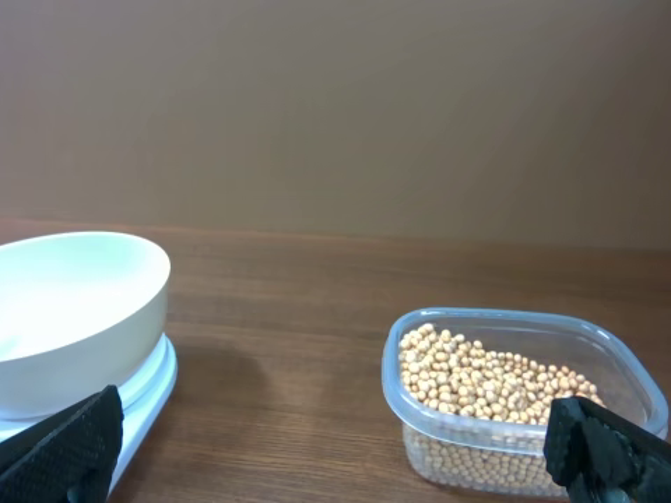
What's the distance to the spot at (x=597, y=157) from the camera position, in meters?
It's 0.549 meters away.
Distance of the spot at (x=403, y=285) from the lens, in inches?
Depth: 20.0 inches.
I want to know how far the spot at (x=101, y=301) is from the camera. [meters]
About 0.376 meters.
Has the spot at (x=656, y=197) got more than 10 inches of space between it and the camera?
Yes.
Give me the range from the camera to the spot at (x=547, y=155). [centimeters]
Close to 55.7 centimeters.
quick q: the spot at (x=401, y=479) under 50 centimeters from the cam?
Yes.
